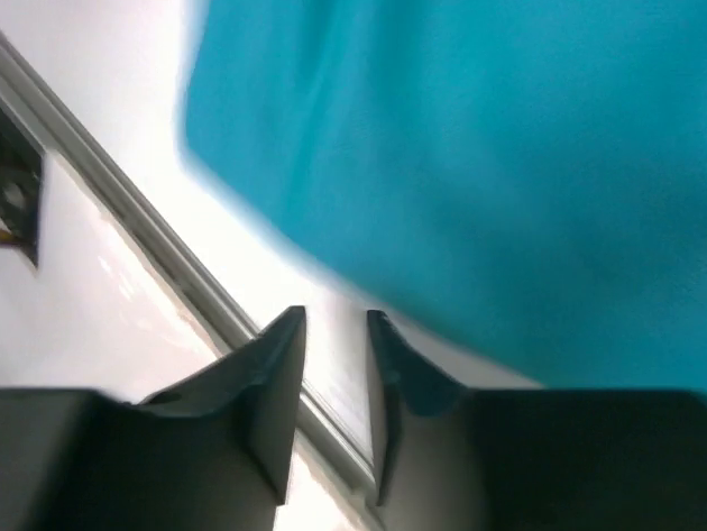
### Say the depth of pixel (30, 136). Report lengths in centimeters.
Estimated at 28.8 cm.

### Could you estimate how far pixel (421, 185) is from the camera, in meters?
It's about 0.144 m away.

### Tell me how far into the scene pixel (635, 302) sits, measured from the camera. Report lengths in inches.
Approximately 4.6 in.

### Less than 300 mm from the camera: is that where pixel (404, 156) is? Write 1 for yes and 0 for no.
1

